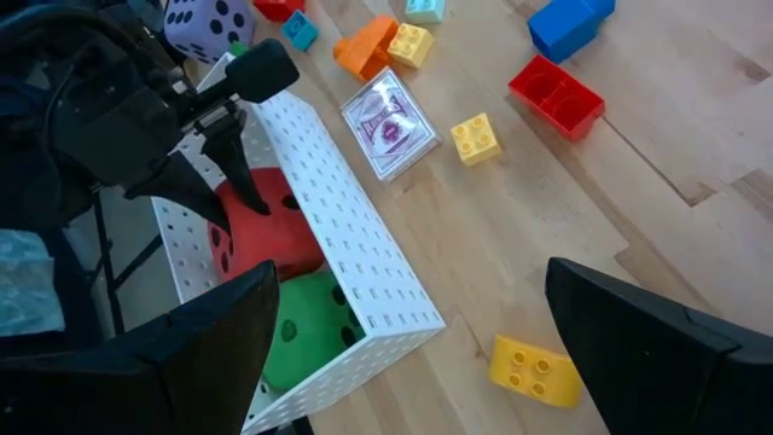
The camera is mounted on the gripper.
**As a shutter curtain closes across the frame starting from the left, which is hidden last, the blue block near (298, 29) or the yellow block near (529, 370)?**
The yellow block.

**Quick one: tapping the blue block near (298, 29) to move it nearer the red block near (548, 90). right or left side, as seen in the image?**
Left.

**Relative to the yellow block near (529, 370), is a rightward gripper move in the camera view a move toward or away from it?**
Toward.

**If a bug swapped left and right in a detector, which object would it wrongly call the left one, the red block near (548, 90) or the green block near (318, 330)?**
The red block.

**With equal real widths, which would appear narrower in the image: the blue block near (298, 29) or the red block near (548, 90)?**
The blue block.

